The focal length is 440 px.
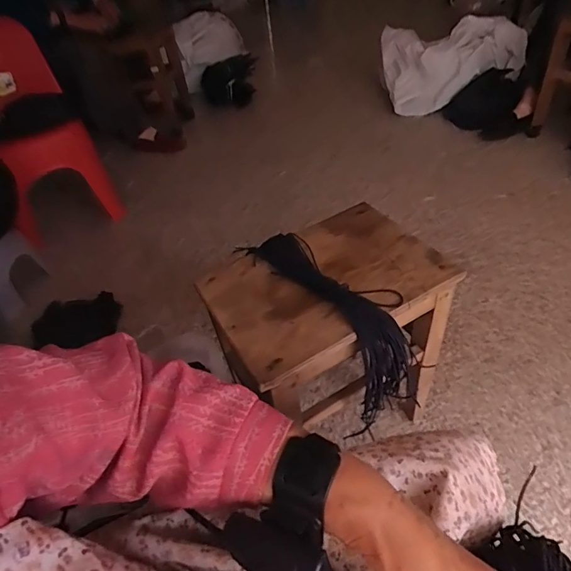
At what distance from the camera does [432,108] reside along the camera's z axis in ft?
5.438

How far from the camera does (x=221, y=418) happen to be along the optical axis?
29.3 cm

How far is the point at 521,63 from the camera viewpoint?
65.03 inches

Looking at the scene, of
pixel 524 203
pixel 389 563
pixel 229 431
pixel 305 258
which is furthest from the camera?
pixel 524 203

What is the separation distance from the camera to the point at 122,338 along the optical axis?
324 millimetres

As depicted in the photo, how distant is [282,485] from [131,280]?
4.376ft

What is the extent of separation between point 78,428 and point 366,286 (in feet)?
1.364

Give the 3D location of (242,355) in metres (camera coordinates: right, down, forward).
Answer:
(-0.054, 0.088, 0.547)

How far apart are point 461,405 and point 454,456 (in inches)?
22.25

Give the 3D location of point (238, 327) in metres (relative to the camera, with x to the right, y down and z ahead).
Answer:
(-0.062, 0.055, 0.576)

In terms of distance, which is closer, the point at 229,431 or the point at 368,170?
the point at 229,431

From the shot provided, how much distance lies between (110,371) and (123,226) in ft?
4.052

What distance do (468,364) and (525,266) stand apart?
0.361 meters

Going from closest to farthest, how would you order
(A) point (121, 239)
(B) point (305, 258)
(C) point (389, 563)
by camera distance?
(C) point (389, 563) < (B) point (305, 258) < (A) point (121, 239)

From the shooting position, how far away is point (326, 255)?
643 mm

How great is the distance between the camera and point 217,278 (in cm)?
63.5

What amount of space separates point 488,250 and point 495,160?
0.452 meters

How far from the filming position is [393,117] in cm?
161.7

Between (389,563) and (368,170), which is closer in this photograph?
(389,563)

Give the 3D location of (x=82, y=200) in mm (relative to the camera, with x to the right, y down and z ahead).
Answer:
(-621, -259, 1342)

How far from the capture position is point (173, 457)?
295mm

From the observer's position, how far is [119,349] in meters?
0.310

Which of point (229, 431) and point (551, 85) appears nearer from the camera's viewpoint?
point (229, 431)
